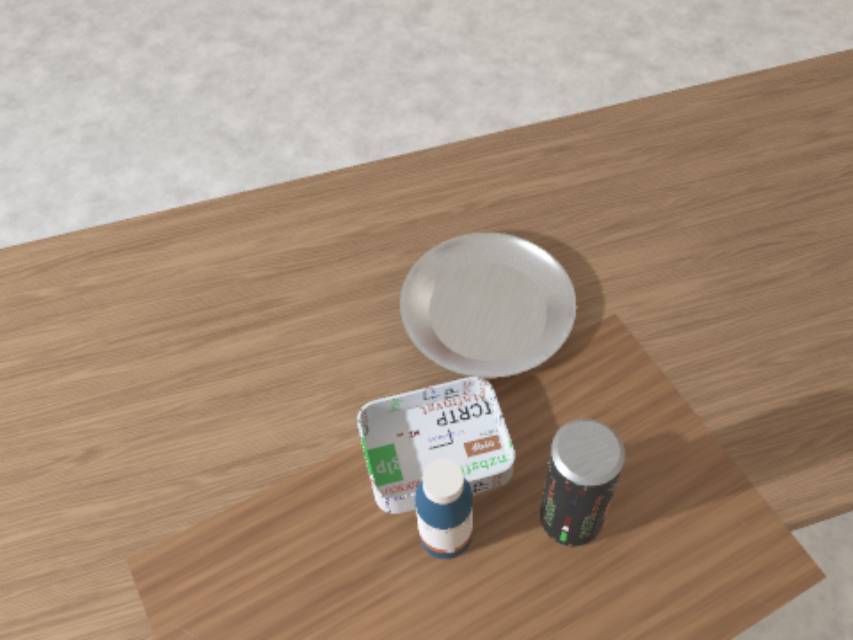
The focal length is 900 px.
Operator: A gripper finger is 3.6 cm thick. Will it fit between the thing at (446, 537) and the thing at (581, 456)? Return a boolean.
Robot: True
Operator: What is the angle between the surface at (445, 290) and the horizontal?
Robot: Around 1°.
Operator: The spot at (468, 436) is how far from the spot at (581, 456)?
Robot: Around 17.4 cm.
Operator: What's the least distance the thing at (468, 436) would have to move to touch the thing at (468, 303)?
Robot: Around 0.6 cm.
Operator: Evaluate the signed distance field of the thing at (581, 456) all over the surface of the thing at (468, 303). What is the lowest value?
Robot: Around 11.0 cm.
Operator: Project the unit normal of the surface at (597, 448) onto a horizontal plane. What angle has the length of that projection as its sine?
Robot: Around 0°.
